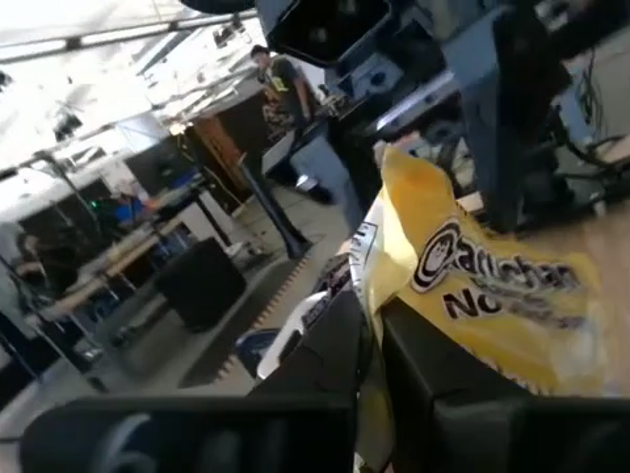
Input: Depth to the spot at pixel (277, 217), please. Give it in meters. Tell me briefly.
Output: The spot at pixel (277, 217) sits about 3.97 m away.
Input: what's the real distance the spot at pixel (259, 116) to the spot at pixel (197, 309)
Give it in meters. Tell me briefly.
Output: I'd say 2.80 m.
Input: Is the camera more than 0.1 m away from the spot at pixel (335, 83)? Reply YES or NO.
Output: YES
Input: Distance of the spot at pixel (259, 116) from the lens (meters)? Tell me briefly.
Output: Around 5.37 m.
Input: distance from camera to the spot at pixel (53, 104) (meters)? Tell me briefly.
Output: Roughly 4.25 m.
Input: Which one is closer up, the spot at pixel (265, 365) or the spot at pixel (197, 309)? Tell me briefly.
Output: The spot at pixel (265, 365) is closer to the camera.
